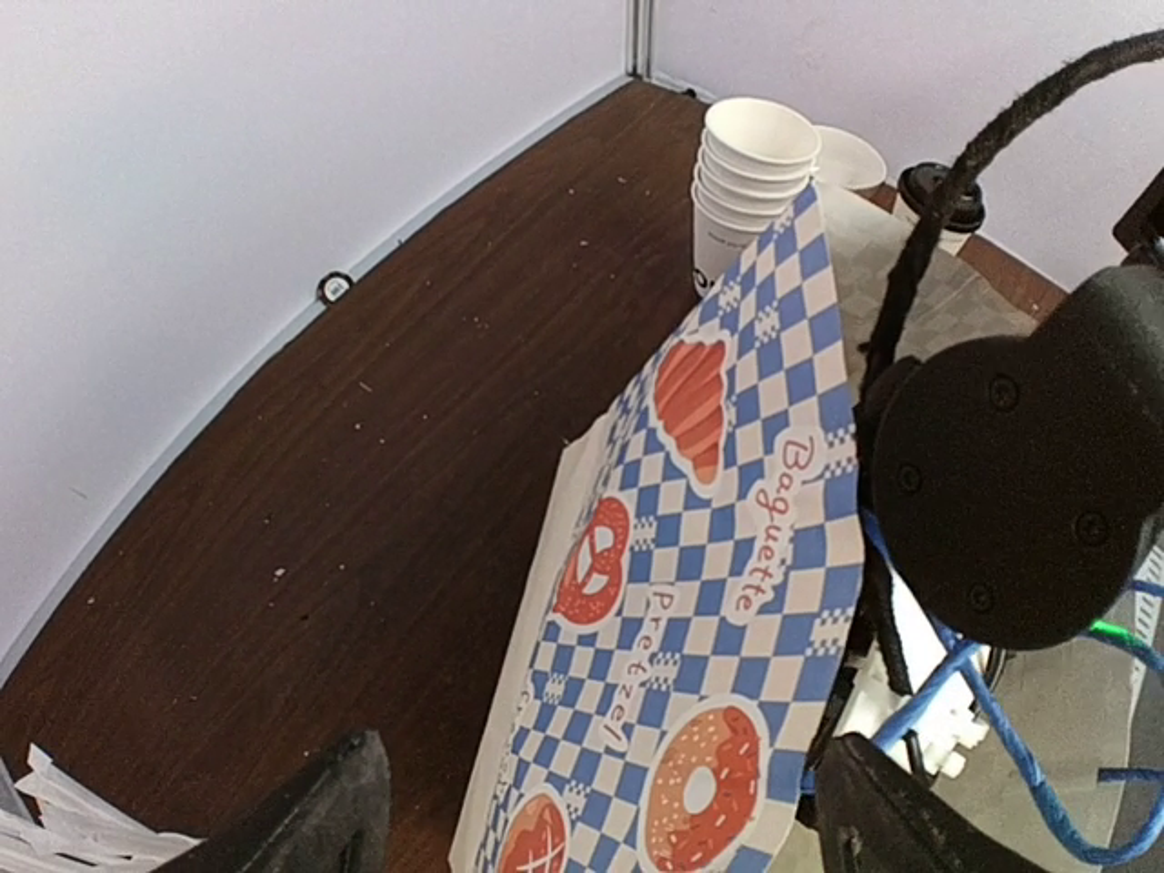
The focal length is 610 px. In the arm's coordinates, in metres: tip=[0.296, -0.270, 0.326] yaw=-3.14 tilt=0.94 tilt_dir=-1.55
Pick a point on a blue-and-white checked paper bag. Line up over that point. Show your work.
Blue-and-white checked paper bag: pixel (766, 586)
Spot straight below the gripper: (616, 770)
Offset right in the image ≈ 0.039 m
Offset up in the image ≈ 0.045 m
Image right, in the arm's axes = (cos(yaw), sin(yaw)) = (cos(-3.14), sin(-3.14)) = (-1.000, -0.002)
Image up, in the arm's axes = (-sin(yaw), cos(yaw)) = (0.002, -1.000)
Move = offset right · image right + offset up · image up = 0.039 · (-1.000, -0.002) + 0.045 · (0.002, -1.000) = (-0.039, -0.045) m
Goal = tip + move = (0.296, -0.270) + (-0.039, -0.045) = (0.257, -0.315) m
Distance to move = √((-0.039)² + (-0.045)²) = 0.060 m
Lined up before moving (within 0.02 m)? 0.060 ≥ 0.02, so no
